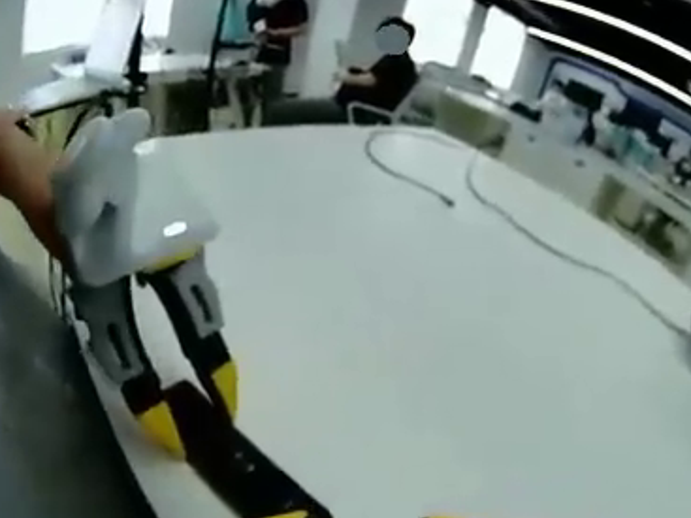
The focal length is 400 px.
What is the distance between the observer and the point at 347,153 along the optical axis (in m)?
0.850

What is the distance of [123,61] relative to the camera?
0.666 metres

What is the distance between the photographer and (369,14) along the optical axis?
9.964 feet

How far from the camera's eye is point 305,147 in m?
0.830

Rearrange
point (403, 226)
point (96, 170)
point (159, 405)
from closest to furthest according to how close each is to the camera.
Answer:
1. point (96, 170)
2. point (159, 405)
3. point (403, 226)

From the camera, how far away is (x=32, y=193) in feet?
0.580

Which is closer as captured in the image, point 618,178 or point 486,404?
point 486,404

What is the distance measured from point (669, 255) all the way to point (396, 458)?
2.635 meters

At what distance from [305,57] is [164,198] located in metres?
3.459

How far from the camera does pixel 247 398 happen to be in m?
0.284

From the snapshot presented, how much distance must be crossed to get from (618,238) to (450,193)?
0.527m

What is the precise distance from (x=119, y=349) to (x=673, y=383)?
0.646m

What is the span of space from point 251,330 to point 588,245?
732 millimetres

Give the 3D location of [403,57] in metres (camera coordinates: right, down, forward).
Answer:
(0.332, -1.231, 2.169)

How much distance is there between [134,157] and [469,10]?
15.656 feet

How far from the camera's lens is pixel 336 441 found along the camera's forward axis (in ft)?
0.876

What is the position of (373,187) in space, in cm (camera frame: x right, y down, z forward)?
(4.9, -12.8, 69.9)

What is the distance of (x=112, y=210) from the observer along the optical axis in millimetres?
145

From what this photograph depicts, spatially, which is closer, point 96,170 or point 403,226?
point 96,170

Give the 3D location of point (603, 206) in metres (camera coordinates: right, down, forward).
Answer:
(1.667, -0.411, 2.205)

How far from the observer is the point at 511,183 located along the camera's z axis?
3.198 ft

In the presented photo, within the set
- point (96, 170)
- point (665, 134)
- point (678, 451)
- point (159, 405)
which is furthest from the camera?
point (665, 134)

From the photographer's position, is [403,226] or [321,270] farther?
[403,226]
